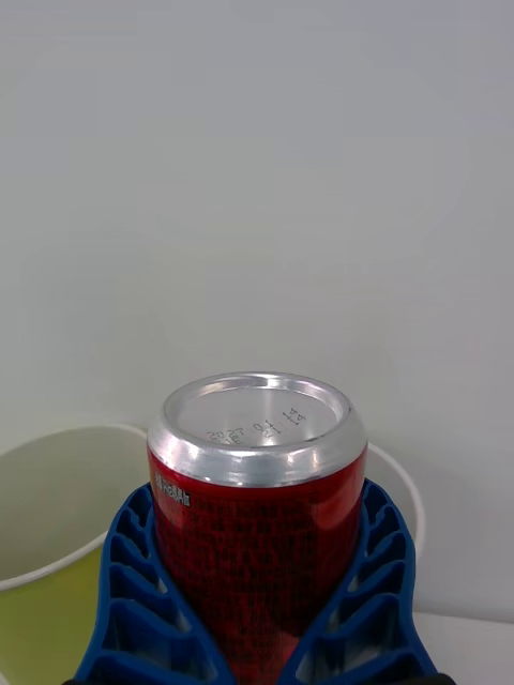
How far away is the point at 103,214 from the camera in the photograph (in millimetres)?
376

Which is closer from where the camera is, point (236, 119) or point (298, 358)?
point (236, 119)

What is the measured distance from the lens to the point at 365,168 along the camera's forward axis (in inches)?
12.24

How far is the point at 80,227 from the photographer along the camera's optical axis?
15.18 inches

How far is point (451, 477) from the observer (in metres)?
0.385

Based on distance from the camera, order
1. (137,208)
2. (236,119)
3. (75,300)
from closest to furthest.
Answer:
(236,119) < (137,208) < (75,300)

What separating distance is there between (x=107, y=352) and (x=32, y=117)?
22.1 cm

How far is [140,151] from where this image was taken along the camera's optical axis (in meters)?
0.350

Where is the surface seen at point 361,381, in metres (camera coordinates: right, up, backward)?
(0.095, -0.032, -0.370)

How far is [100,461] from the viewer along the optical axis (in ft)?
1.483

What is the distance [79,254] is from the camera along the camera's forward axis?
0.395m

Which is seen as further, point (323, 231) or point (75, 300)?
point (75, 300)

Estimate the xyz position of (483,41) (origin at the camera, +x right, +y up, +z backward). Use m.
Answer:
(0.149, 0.197, -0.269)

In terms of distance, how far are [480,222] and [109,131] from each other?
30.3 cm

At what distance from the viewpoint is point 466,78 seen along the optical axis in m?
0.277

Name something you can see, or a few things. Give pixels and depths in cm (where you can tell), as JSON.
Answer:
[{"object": "can", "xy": [258, 514]}, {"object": "light green bin", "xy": [44, 535], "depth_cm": 43.1}]

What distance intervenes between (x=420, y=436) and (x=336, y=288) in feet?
0.509

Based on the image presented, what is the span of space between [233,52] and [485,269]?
246 mm
